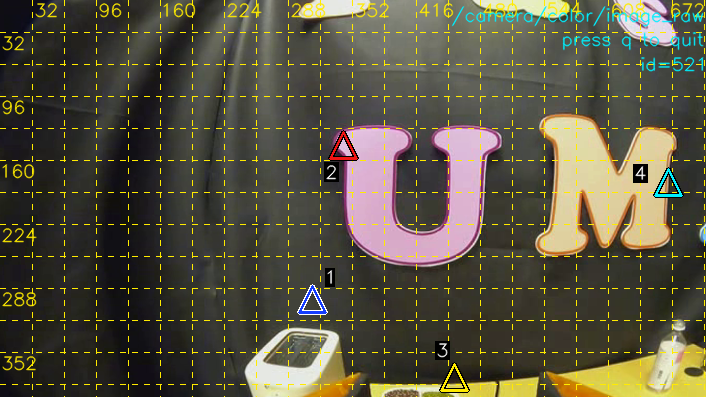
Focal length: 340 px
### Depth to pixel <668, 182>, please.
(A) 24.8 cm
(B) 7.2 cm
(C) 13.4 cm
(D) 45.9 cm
(D) 45.9 cm

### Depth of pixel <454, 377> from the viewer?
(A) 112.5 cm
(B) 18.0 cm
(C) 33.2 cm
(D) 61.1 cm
(D) 61.1 cm

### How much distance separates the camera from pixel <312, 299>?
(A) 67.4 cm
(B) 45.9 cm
(A) 67.4 cm

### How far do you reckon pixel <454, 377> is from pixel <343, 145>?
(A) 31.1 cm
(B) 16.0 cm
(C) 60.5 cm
(C) 60.5 cm

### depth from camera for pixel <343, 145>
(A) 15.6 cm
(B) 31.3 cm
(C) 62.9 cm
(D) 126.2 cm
(C) 62.9 cm

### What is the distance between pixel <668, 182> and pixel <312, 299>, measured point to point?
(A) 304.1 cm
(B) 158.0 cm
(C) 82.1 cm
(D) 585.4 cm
(C) 82.1 cm

